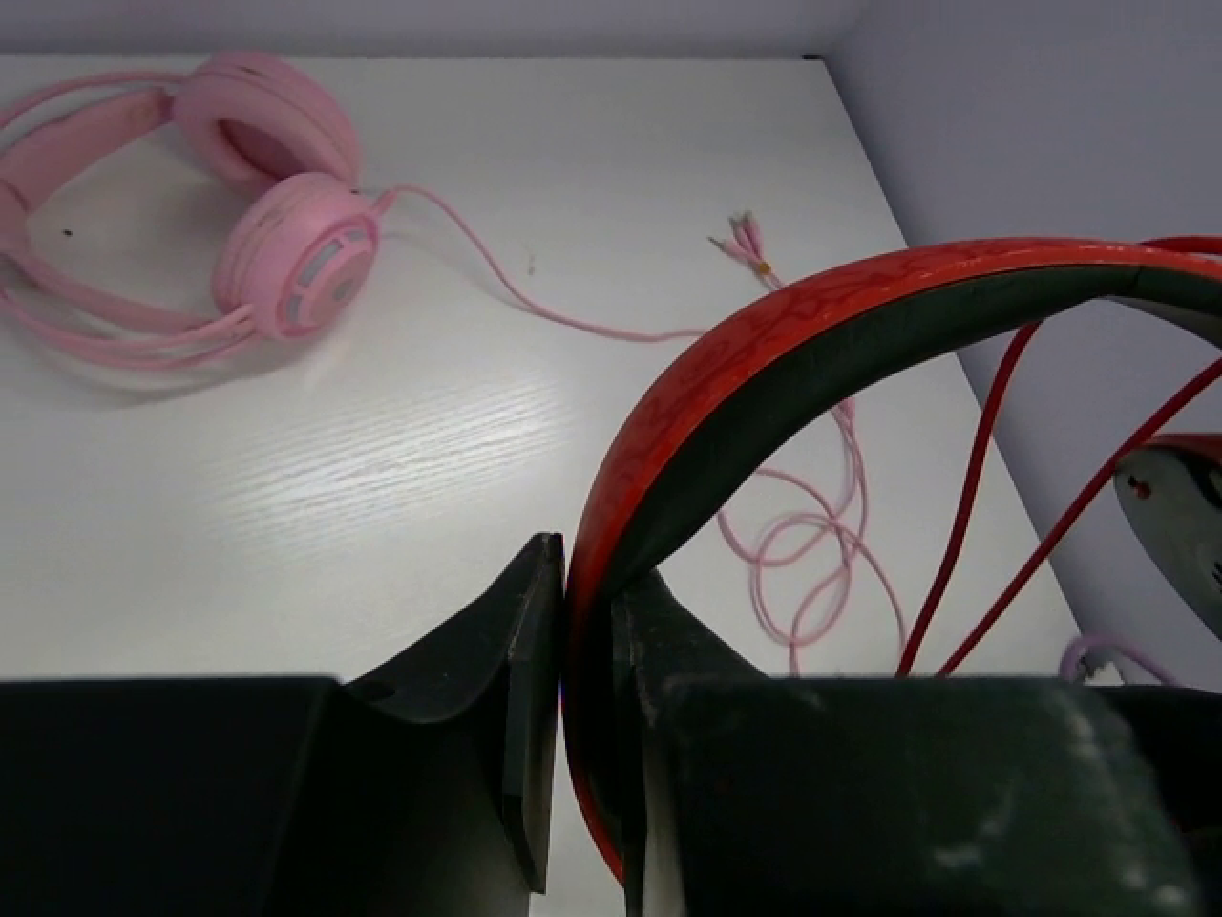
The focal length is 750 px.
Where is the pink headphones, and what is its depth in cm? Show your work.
Location: (252, 115)
Endpoints: (164, 73), (215, 357)
Apparent span = √((215 - 164)² + (357 - 73)²) = 289 px
Physical span ≈ 17.5 cm
Distance = focal length · physical span / apparent span = 750 · 17.5 / 289 = 45.4 cm
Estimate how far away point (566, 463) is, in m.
0.55
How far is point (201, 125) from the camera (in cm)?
43.4
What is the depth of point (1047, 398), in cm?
74.7
